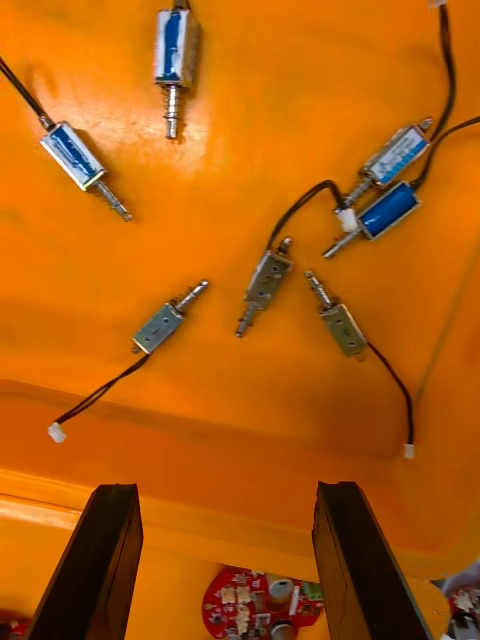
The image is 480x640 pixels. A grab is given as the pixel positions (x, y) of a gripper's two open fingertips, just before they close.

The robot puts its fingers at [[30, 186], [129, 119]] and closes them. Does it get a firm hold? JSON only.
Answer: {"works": true}

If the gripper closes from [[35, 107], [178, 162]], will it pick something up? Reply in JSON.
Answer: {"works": false, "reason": "slips"}

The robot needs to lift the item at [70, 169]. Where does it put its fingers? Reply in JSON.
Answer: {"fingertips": [[68, 197], [126, 156]]}

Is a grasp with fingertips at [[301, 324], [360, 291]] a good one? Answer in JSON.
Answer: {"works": true}

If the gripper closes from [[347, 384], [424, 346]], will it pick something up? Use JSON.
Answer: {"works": false, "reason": "misses"}

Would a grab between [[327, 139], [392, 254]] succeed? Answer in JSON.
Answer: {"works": true}

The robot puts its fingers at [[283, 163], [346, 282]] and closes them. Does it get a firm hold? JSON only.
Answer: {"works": true}

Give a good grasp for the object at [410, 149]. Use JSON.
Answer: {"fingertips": [[275, 187], [341, 272]]}

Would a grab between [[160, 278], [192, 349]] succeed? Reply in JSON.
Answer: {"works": true}

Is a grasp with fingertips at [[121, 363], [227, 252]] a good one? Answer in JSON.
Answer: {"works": true}

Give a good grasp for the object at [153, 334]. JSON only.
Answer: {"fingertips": [[150, 288], [198, 333]]}

